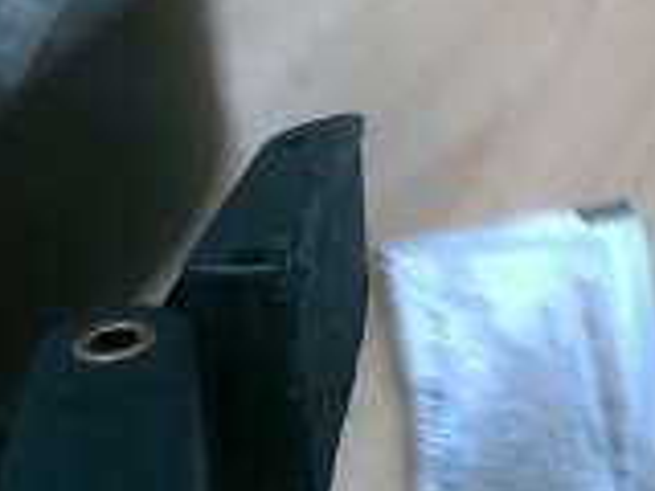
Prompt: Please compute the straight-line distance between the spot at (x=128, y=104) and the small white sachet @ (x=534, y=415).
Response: A string stretched from the spot at (x=128, y=104) to the small white sachet @ (x=534, y=415) would measure 8.0 cm.

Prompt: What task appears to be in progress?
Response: The gripper appears to be approaching the pale packet-like item, possibly to pick it up.

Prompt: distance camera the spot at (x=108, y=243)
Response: The depth of the spot at (x=108, y=243) is 13.9 cm.

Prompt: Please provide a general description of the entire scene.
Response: The photograph is a blurry close-up of a dark gripper extending over a light, wood-toned surface. A pale, shiny, flat item resembling a packet lies to its right, and a large dark shape occupies the upper left.

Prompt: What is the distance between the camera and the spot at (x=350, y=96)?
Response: From the viewpoint of this photo, the spot at (x=350, y=96) is 18.1 cm away.

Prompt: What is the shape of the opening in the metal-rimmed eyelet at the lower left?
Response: Round.

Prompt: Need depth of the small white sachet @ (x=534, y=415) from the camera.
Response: Measured from the camera, the small white sachet @ (x=534, y=415) is 14.6 cm away.

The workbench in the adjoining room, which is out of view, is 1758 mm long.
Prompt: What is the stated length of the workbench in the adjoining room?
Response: 1758 mm.

